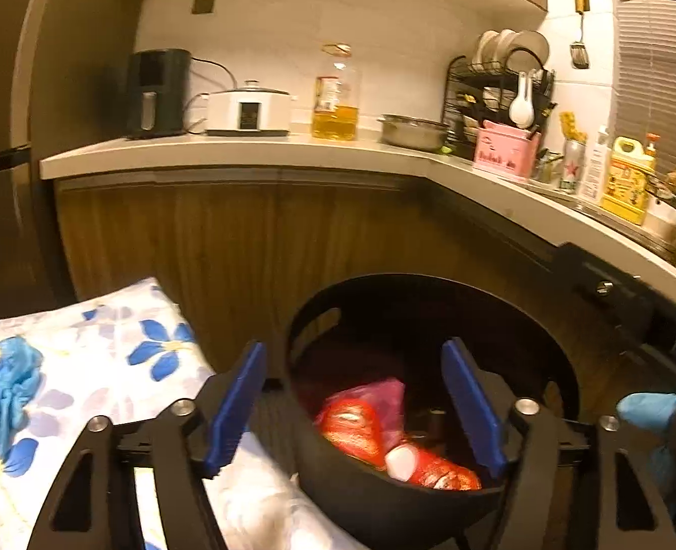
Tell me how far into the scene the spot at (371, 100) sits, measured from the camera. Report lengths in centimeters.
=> ~110.9cm
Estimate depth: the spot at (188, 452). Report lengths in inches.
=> ~2.3in
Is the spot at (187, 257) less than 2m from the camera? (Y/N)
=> Y
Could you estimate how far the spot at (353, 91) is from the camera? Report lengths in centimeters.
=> ~89.8cm
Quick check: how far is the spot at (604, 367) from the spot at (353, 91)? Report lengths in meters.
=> ~0.999m
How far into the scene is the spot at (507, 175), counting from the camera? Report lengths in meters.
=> ~0.642m
